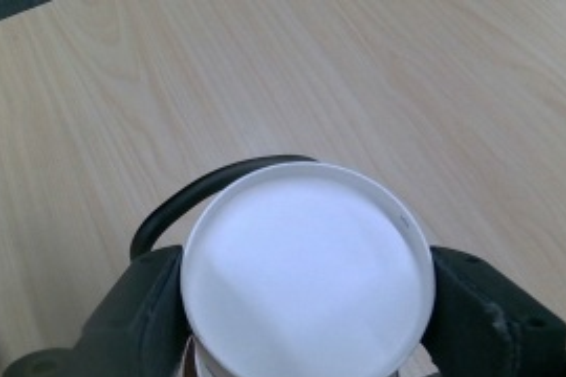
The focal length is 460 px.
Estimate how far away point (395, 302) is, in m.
0.087
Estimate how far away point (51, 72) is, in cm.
32.9
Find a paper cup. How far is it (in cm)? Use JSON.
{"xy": [307, 287], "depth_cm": 8.8}
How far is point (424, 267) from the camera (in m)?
0.089
